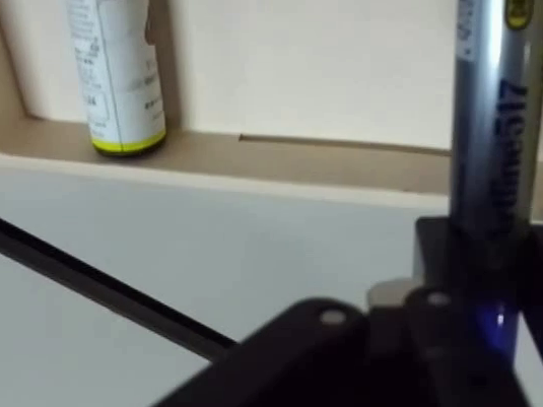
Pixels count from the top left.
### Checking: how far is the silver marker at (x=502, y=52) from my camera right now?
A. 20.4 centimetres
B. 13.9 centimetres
B. 13.9 centimetres

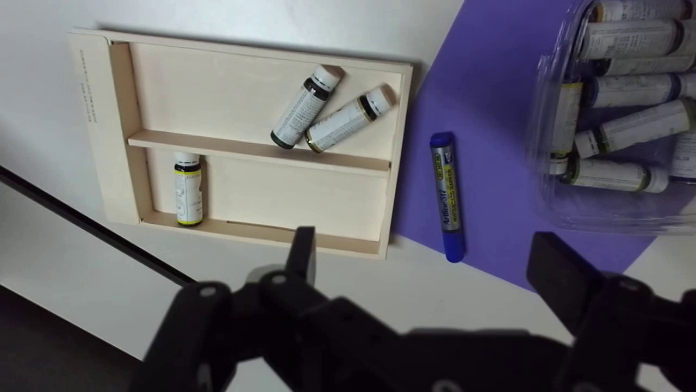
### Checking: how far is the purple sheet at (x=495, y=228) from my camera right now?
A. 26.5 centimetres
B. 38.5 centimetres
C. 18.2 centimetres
B. 38.5 centimetres

